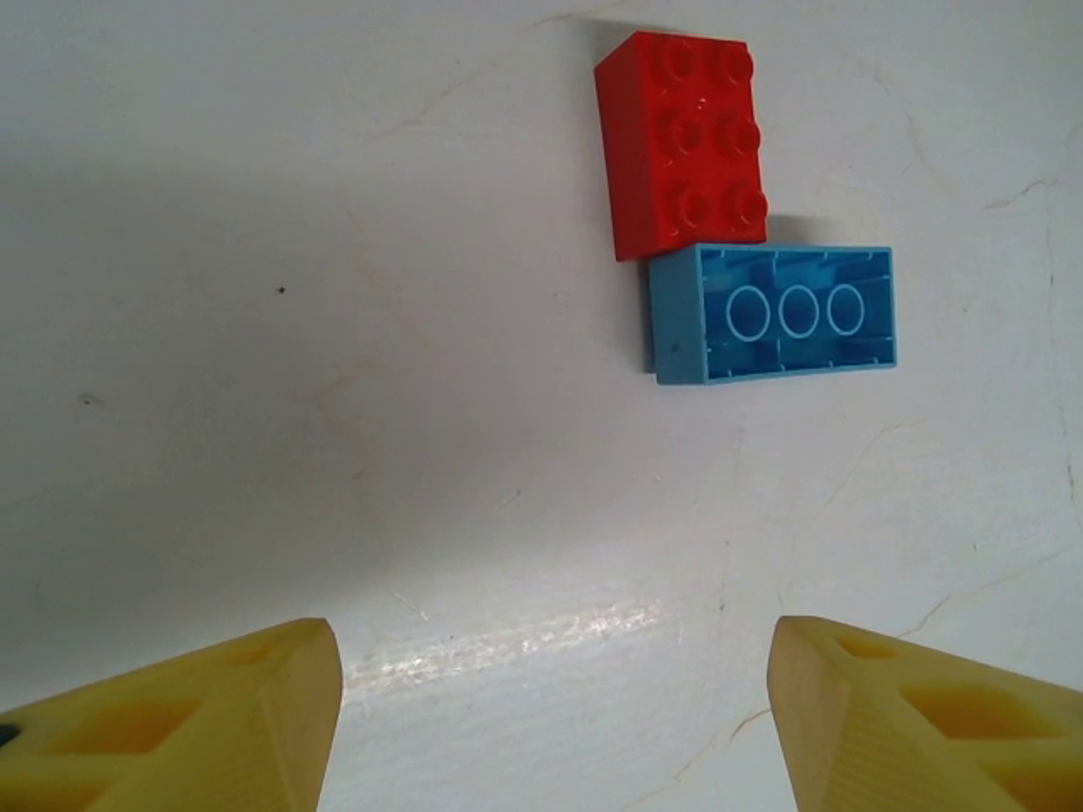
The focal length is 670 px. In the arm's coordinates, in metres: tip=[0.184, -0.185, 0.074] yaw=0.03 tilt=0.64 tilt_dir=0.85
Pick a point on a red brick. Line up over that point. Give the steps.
Red brick: at (681, 142)
Where the gripper would land: (432, 566)
Offset right in the image ≈ 0.051 m
Offset up in the image ≈ 0.094 m
Image right, in the arm's axes = (cos(yaw), sin(yaw)) = (cos(0.03), sin(0.03)) = (1.000, 0.030)
Image up, in the arm's axes = (-sin(yaw), cos(yaw)) = (-0.030, 1.000)
Move = offset right × image right + offset up × image up = 0.051 × (1.000, 0.030) + 0.094 × (-0.030, 1.000) = (0.048, 0.096) m
New position = tip + move = (0.184, -0.185) + (0.048, 0.096) = (0.232, -0.089) m
Distance to move = √(0.048² + 0.096²) = 0.107 m
Lined up to begin with (within 0.02 m)? 0.107 ≥ 0.02, so no
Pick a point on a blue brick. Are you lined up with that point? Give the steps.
Blue brick: at (774, 315)
Where the gripper would land: (432, 566)
Offset right in the image ≈ 0.077 m
Offset up in the image ≈ 0.056 m
Image right, in the arm's axes = (cos(yaw), sin(yaw)) = (cos(0.03), sin(0.03)) = (1.000, 0.030)
Image up, in the arm's axes = (-sin(yaw), cos(yaw)) = (-0.030, 1.000)
Move = offset right × image right + offset up × image up = 0.077 × (1.000, 0.030) + 0.056 × (-0.030, 1.000) = (0.075, 0.058) m
New position = tip + move = (0.184, -0.185) + (0.075, 0.058) = (0.259, -0.127) m
Distance to move = √(0.075² + 0.058²) = 0.095 m
Lined up (within 0.02 m)? 0.095 ≥ 0.02, so no
